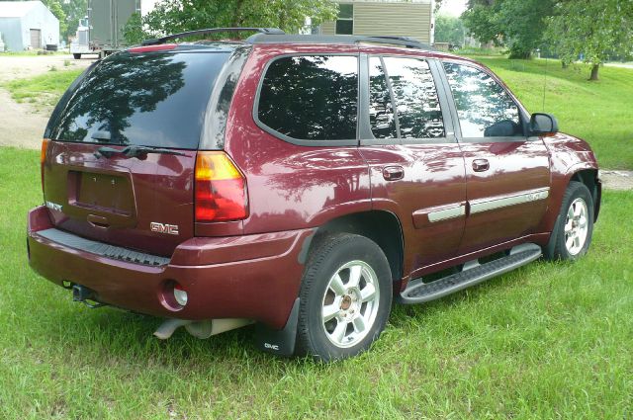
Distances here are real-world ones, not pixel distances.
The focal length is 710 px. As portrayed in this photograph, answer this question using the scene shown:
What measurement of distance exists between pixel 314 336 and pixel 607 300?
230 centimetres

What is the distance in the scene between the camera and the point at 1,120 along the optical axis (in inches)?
648

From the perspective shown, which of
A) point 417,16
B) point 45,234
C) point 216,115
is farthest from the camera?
point 417,16

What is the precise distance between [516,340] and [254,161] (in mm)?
1926

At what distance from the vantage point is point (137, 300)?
3561 millimetres

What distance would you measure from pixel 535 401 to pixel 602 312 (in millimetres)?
1447

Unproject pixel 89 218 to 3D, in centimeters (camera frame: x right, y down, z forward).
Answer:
(-124, 5, 388)

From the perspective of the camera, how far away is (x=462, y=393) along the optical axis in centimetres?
358

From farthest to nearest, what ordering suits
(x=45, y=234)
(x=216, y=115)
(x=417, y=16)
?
1. (x=417, y=16)
2. (x=45, y=234)
3. (x=216, y=115)

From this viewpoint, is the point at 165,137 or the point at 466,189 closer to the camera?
the point at 165,137

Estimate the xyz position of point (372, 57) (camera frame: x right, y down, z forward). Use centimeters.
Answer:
(34, -94, 438)

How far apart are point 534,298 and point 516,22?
39.1 m

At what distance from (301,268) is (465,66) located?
228 cm

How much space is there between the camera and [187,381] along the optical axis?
12.1 feet

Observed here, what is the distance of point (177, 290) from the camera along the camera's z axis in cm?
347

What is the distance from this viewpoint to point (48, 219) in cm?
432

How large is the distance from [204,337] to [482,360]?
1.54 m

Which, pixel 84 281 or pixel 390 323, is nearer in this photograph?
pixel 84 281

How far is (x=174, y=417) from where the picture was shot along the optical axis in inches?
135

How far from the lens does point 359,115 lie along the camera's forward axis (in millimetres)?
4176

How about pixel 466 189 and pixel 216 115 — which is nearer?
pixel 216 115

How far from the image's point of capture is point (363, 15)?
33.8m

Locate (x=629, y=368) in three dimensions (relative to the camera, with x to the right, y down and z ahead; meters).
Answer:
(1.70, 0.86, 3.86)
